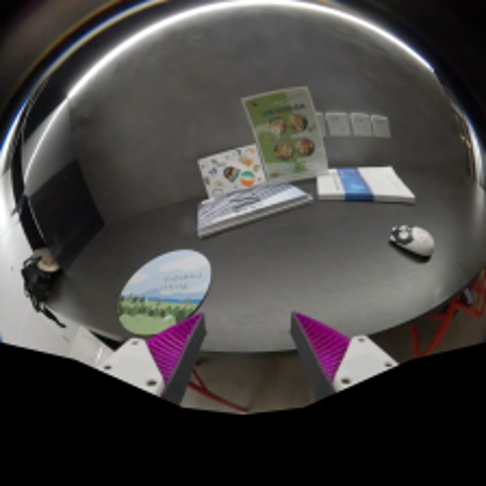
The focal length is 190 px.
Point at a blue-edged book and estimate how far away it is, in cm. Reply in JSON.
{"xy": [365, 185], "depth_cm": 43.6}
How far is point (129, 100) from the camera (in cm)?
49.8
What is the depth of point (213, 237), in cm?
45.0
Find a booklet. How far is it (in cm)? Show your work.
Location: (250, 207)
Opposite edges: (198, 221), (299, 187)
Apparent size = √((299 − 198)² + (221 − 187)²) = 107 px
Actual size ≈ 31.0 cm
Distance = focal length × actual size / apparent size = 190 × 31.0 / 107 = 55.0 cm
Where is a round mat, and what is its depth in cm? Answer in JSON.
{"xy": [165, 289], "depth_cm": 32.8}
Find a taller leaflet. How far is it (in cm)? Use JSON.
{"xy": [285, 133], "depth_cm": 51.2}
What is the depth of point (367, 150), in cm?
54.8
